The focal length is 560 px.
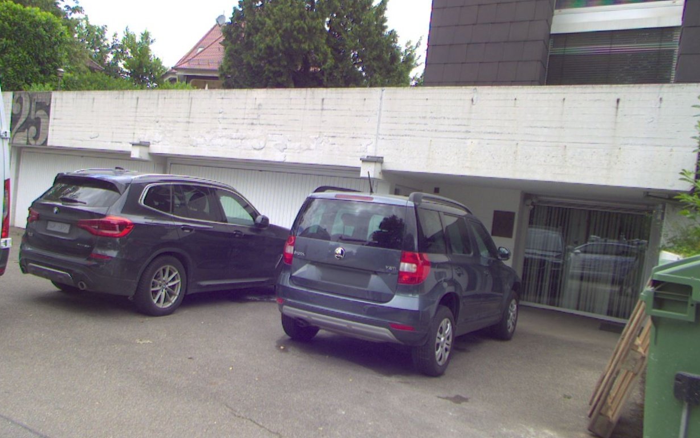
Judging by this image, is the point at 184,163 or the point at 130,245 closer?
the point at 130,245

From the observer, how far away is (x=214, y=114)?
432 inches

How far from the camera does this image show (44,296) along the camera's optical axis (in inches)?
264

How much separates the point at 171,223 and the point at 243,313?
1.52 meters

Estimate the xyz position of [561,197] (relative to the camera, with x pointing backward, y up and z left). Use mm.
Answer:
(-10910, 385, -3880)

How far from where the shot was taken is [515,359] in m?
6.67

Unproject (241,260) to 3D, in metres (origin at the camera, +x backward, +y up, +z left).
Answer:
(-7.71, -0.56, 1.52)

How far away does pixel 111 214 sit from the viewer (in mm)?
5949

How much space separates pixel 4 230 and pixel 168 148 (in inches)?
255

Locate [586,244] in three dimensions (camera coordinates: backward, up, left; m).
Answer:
(-10.88, -0.46, -4.32)

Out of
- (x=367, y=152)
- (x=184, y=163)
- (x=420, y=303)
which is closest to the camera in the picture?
(x=420, y=303)

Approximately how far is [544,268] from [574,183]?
3.84 metres

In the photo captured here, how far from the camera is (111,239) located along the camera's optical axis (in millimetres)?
5795

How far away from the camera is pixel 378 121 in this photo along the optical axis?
9.48 meters

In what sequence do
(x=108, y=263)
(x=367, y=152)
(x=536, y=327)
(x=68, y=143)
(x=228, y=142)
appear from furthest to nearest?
(x=68, y=143)
(x=228, y=142)
(x=367, y=152)
(x=536, y=327)
(x=108, y=263)

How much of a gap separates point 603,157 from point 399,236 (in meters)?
4.29

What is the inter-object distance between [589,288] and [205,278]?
727 centimetres

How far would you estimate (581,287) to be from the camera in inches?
429

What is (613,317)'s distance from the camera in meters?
10.5

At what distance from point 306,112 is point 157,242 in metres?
4.59

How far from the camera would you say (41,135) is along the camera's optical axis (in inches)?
523

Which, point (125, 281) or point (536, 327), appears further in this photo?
point (536, 327)

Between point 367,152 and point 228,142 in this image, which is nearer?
point 367,152
